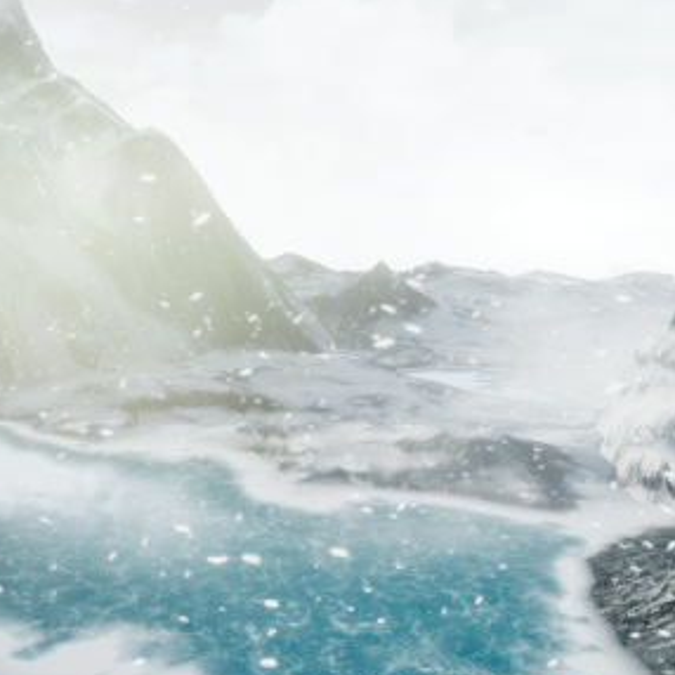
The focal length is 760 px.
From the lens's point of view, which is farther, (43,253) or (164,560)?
(43,253)

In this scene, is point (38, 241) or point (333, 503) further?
point (38, 241)

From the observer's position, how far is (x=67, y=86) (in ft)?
133

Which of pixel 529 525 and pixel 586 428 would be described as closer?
pixel 529 525

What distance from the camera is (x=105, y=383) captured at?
76.1 ft

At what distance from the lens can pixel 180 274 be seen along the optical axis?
3311 centimetres

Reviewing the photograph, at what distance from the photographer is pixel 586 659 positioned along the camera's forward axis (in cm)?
1092

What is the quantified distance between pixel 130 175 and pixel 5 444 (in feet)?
63.5

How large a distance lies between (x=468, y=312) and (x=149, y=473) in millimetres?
32698

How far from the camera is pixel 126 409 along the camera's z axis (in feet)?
68.6

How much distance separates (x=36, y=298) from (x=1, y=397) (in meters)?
6.52

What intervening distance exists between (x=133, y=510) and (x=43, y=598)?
155 inches

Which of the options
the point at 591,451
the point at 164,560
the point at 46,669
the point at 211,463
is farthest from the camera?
the point at 591,451

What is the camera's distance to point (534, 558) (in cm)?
1422

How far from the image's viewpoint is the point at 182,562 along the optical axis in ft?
42.3

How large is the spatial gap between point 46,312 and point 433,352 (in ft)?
56.3

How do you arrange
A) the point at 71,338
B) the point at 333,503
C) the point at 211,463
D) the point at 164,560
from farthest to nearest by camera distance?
the point at 71,338, the point at 211,463, the point at 333,503, the point at 164,560

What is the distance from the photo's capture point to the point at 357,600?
39.9 feet

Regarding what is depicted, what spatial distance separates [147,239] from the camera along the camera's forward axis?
33044mm

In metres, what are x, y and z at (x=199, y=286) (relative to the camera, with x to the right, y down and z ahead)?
(-6.23, -2.29, 33.63)

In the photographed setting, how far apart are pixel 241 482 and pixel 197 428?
13.3ft

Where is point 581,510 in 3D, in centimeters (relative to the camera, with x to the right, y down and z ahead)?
(432, 300, 1622)

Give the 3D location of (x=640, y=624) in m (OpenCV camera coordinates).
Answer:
(3.59, 3.38, 11.31)
